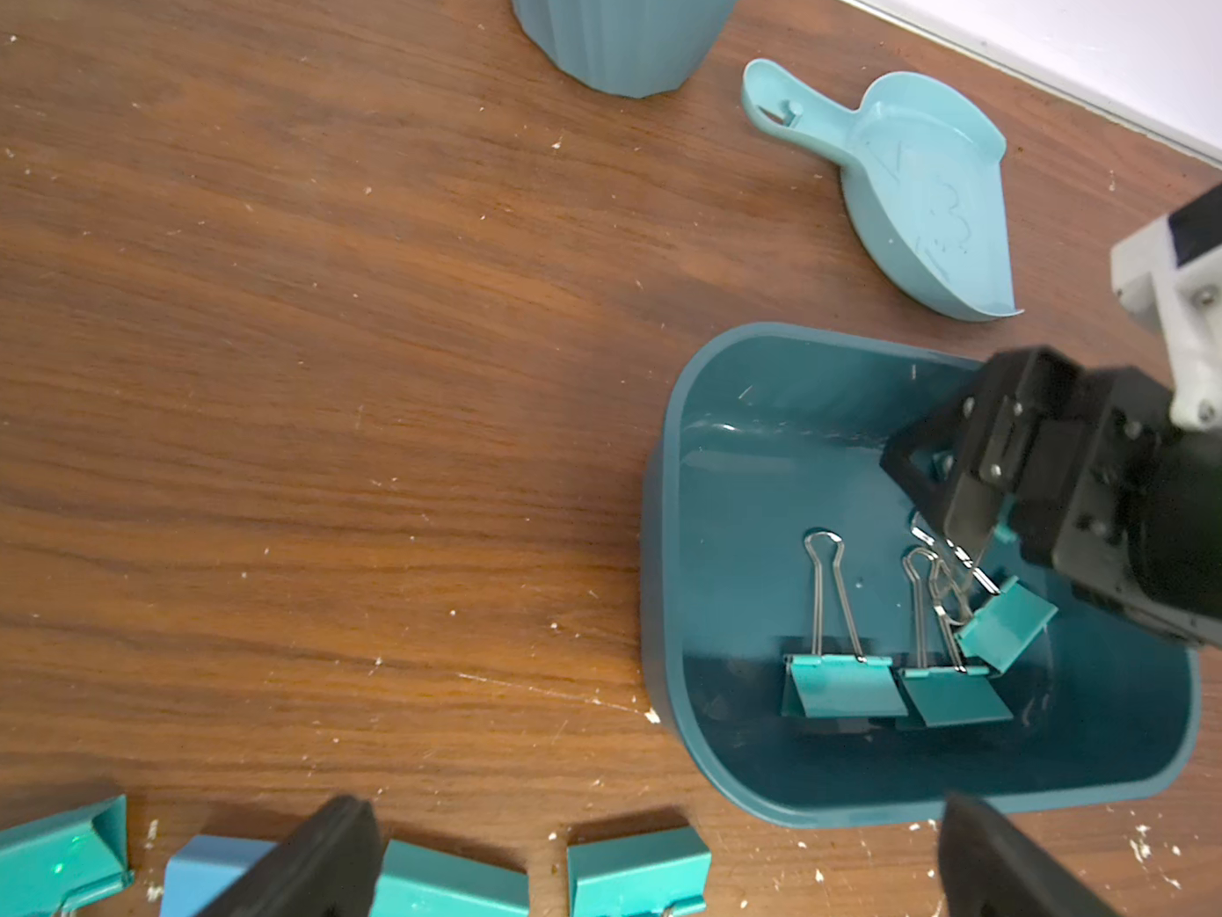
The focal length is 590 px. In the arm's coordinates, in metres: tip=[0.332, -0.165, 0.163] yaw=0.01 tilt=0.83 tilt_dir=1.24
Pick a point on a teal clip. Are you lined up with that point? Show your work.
Teal clip: pixel (634, 880)
Spot straight below the gripper: (516, 716)
Offset right in the image: about 0.043 m
Offset up in the image: about -0.051 m
Image right, in the arm's axes = (cos(yaw), sin(yaw)) = (cos(0.01), sin(0.01)) = (1.000, 0.010)
Image up, in the arm's axes = (-sin(yaw), cos(yaw)) = (-0.010, 1.000)
Move = offset right * image right + offset up * image up = 0.043 * (1.000, 0.010) + (-0.051) * (-0.010, 1.000) = (0.044, -0.051) m
New position = tip + move = (0.332, -0.165) + (0.044, -0.051) = (0.376, -0.216) m
Distance to move = sqrt(0.044^2 + (-0.051)^2) = 0.067 m
Lined up (within 0.02 m)? 0.067 >= 0.02, so no
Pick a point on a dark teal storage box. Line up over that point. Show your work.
Dark teal storage box: pixel (786, 408)
Spot straight below the gripper: (516, 716)
Offset right in the image: about 0.114 m
Offset up in the image: about 0.126 m
Image right, in the arm's axes = (cos(yaw), sin(yaw)) = (cos(0.01), sin(0.01)) = (1.000, 0.010)
Image up, in the arm's axes = (-sin(yaw), cos(yaw)) = (-0.010, 1.000)
Move = offset right * image right + offset up * image up = 0.114 * (1.000, 0.010) + 0.126 * (-0.010, 1.000) = (0.113, 0.127) m
New position = tip + move = (0.332, -0.165) + (0.113, 0.127) = (0.445, -0.038) m
Distance to move = sqrt(0.113^2 + 0.127^2) = 0.170 m
Lined up already (within 0.02 m)? 0.170 >= 0.02, so no
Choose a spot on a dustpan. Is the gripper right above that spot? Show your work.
Dustpan: pixel (915, 148)
Spot straight below the gripper: (516, 716)
Offset right in the image: about 0.224 m
Offset up in the image: about 0.307 m
Image right, in the arm's axes = (cos(yaw), sin(yaw)) = (cos(0.01), sin(0.01)) = (1.000, 0.010)
Image up, in the arm's axes = (-sin(yaw), cos(yaw)) = (-0.010, 1.000)
Move = offset right * image right + offset up * image up = 0.224 * (1.000, 0.010) + 0.307 * (-0.010, 1.000) = (0.221, 0.309) m
New position = tip + move = (0.332, -0.165) + (0.221, 0.309) = (0.553, 0.144) m
Distance to move = sqrt(0.221^2 + 0.309^2) = 0.380 m
Lined up (within 0.02 m)? 0.380 >= 0.02, so no
